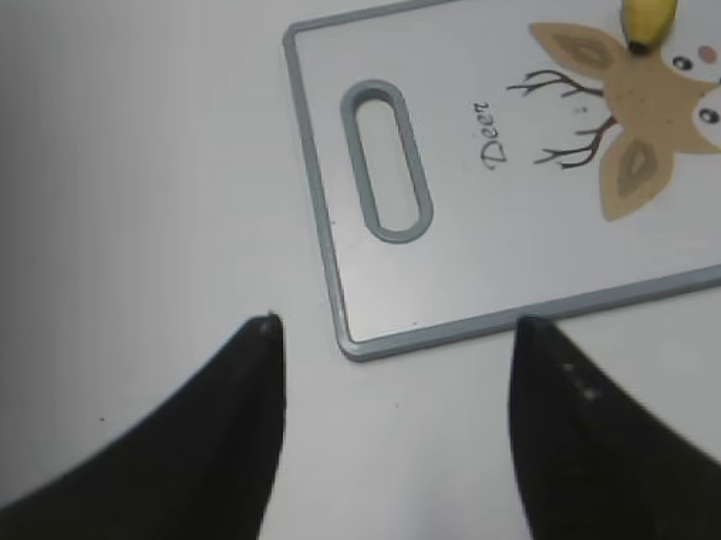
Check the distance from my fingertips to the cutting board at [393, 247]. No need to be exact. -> I'd put it at 10 inches.
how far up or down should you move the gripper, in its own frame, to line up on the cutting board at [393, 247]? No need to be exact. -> Move the gripper 4 inches down.
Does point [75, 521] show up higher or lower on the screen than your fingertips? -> In the image, point [75, 521] appears lower than the fingertips.
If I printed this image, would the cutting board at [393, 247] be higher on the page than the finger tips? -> Yes.
